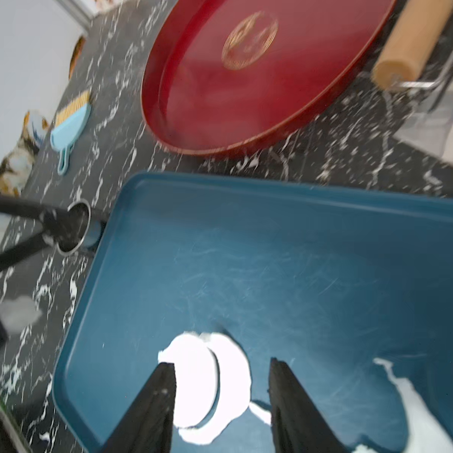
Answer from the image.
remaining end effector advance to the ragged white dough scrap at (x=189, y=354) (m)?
0.085m.

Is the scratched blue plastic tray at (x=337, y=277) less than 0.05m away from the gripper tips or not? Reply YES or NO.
NO

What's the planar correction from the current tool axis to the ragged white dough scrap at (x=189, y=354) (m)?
It's 0.029m left and 0.096m down.

